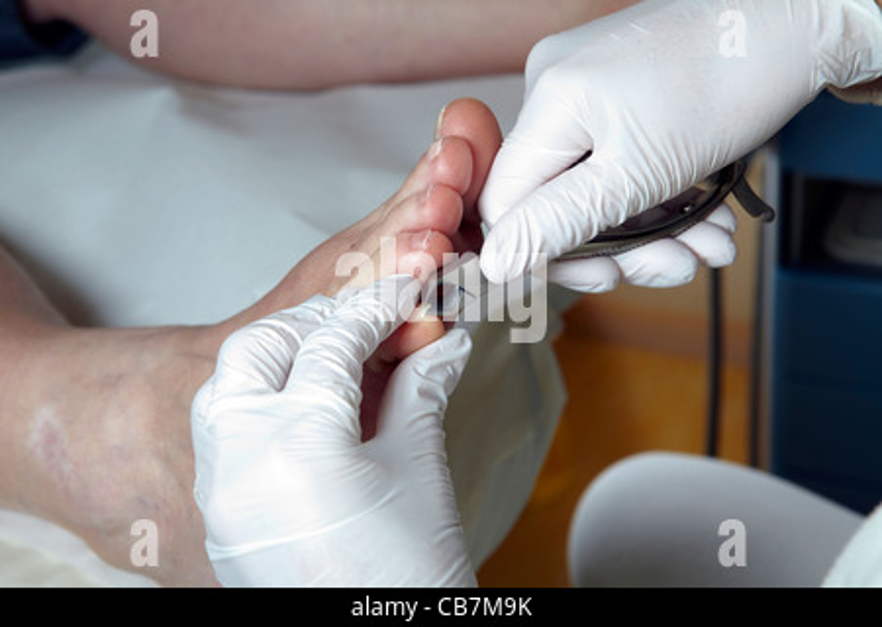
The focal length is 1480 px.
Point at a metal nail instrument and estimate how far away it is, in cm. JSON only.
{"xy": [614, 240], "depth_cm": 59.6}
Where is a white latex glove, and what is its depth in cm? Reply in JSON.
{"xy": [322, 457], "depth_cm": 49.4}
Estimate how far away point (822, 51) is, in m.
0.604
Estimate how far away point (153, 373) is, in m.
0.617
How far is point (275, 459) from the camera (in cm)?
49.6
